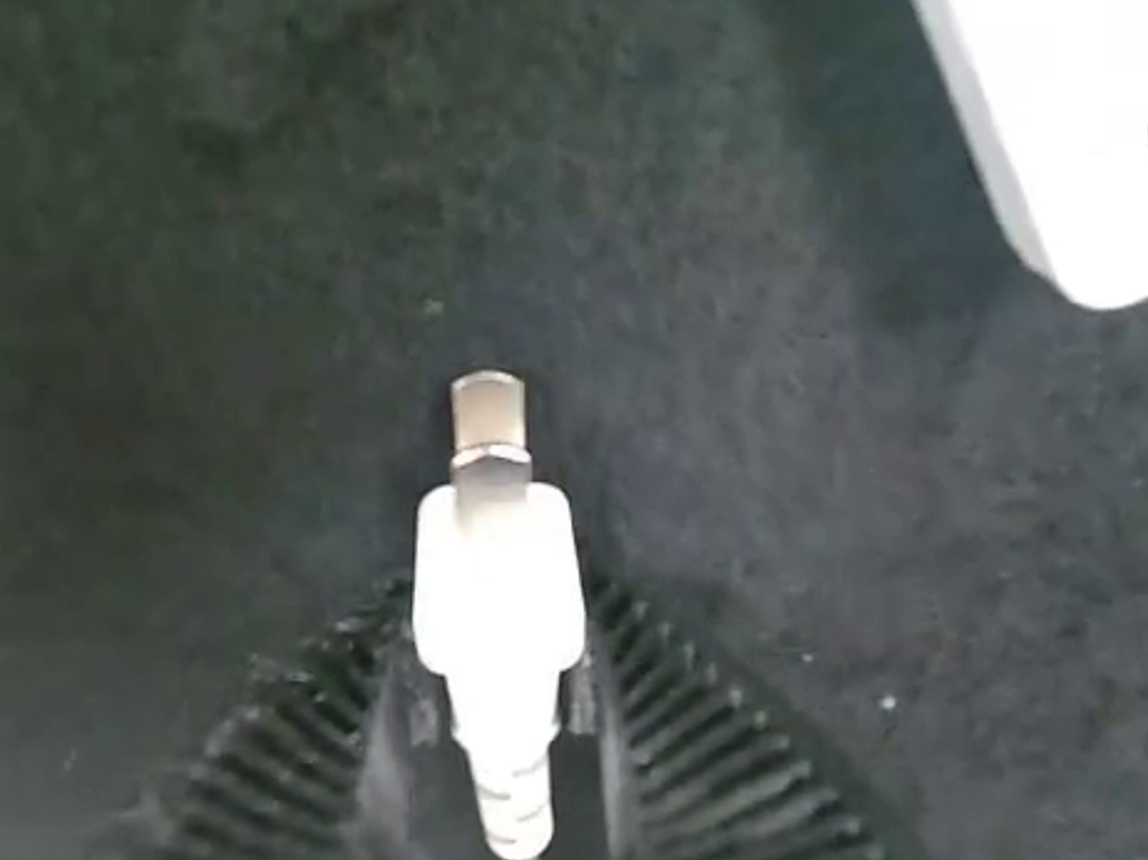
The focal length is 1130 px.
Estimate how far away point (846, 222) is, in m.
0.10
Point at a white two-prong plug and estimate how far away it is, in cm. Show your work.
Position in the image: (498, 575)
Opposite edges: (413, 616), (585, 616)
Size in pixels = 585 - 413 = 172 px
Real size: about 1.7 cm
Distance from the camera = focal length * real size / size in pixels = 1130 * 1.7 / 172 = 11.2 cm
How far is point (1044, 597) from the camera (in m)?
0.12
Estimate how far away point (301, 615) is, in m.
0.12
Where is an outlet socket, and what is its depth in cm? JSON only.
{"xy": [1139, 68], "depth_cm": 7.7}
